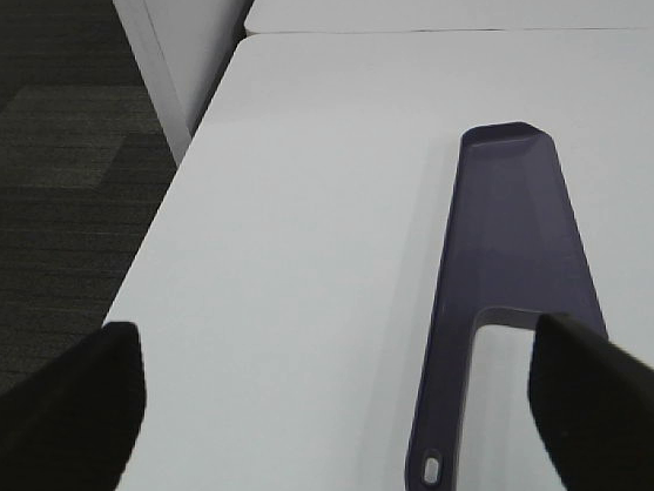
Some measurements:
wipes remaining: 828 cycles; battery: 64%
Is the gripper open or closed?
It's open.

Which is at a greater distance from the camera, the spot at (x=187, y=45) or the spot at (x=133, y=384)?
spot at (x=187, y=45)

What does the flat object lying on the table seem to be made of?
It seems to be made of smooth plastic.

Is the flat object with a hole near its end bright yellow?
No, it's dark purplish grey.

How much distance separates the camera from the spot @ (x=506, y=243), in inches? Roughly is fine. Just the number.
18

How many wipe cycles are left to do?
828 cycles

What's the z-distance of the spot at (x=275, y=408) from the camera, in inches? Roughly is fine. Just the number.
16

